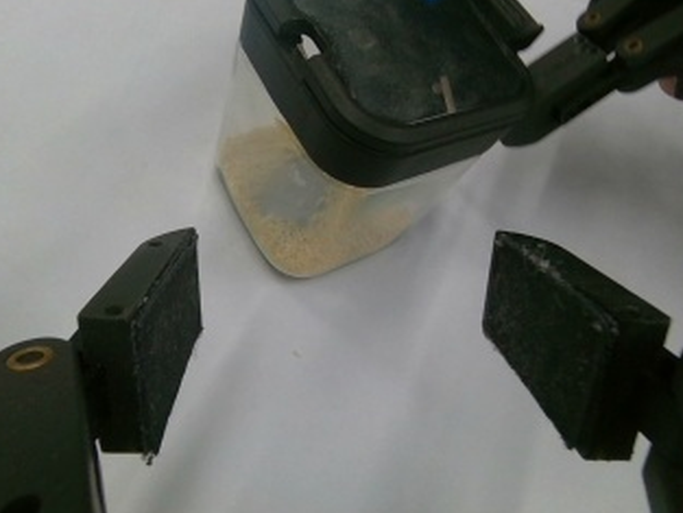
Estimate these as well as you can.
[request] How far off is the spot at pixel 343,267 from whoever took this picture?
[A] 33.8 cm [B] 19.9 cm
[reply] B
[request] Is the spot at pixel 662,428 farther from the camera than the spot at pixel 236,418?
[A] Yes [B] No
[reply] B
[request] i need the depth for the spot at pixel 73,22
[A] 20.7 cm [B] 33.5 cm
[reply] A
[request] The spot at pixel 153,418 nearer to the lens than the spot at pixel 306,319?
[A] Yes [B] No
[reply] A
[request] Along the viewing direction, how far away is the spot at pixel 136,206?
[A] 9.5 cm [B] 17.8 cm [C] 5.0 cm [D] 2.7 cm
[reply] B
